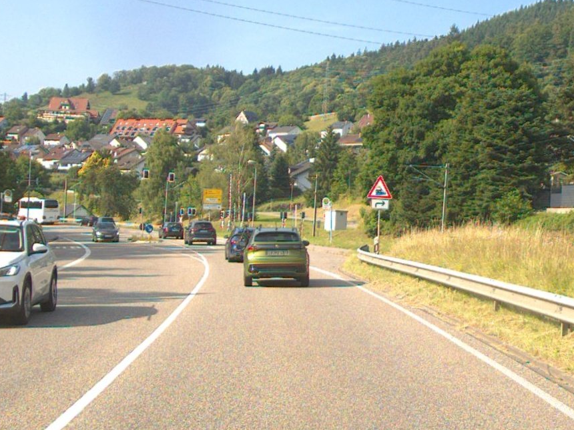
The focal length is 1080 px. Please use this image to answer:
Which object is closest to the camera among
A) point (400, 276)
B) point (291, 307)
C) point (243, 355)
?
point (243, 355)

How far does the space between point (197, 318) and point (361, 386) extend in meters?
8.19

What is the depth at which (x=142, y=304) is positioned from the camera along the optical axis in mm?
21726

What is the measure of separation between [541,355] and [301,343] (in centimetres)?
341

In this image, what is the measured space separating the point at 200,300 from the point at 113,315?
4002 mm

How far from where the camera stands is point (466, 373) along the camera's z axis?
11.5m

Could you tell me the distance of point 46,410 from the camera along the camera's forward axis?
29.7 feet

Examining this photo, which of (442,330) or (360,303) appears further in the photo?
(360,303)

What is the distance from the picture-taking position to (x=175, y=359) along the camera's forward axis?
1259 centimetres

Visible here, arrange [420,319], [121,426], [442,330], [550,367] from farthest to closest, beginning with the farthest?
[420,319] → [442,330] → [550,367] → [121,426]

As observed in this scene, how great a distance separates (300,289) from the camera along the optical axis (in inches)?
1059

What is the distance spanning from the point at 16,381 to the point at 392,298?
1350 cm

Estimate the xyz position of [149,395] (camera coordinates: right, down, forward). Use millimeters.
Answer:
(-1238, 1562, 9818)

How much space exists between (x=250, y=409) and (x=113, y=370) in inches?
112

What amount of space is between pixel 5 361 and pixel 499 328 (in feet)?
22.1

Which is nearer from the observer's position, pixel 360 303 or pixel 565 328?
pixel 565 328

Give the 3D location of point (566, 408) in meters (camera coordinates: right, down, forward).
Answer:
(2.43, 1.60, 9.22)

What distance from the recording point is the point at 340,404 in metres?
9.39

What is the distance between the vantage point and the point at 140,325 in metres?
17.0

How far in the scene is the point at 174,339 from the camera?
1478cm

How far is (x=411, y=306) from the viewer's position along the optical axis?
828 inches

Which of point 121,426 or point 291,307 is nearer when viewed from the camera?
point 121,426

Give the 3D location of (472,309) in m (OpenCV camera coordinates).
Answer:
(3.07, 1.48, 17.70)
